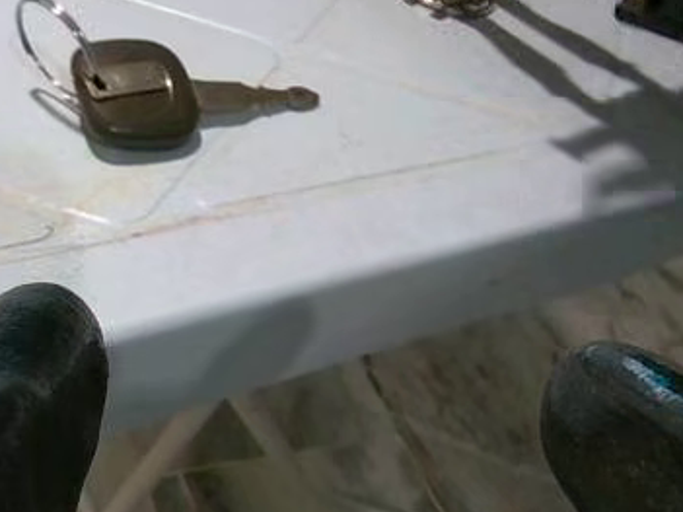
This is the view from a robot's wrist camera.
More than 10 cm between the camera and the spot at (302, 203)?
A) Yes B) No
A
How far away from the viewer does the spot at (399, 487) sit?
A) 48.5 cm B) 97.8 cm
B
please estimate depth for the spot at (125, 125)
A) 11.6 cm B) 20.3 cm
B
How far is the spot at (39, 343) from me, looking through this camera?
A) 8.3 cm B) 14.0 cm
A
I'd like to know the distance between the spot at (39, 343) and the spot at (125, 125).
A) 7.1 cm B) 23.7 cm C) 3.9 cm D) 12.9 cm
D
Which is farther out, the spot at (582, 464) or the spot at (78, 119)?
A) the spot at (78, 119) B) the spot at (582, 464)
A
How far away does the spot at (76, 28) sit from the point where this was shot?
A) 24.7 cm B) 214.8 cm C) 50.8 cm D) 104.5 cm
A
